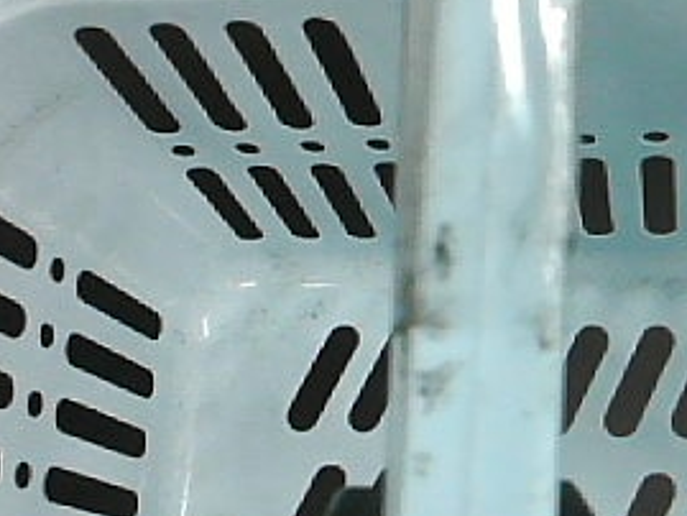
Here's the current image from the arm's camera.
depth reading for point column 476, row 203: 97 millimetres.
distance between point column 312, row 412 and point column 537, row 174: 266 millimetres.
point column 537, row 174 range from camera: 98 millimetres.
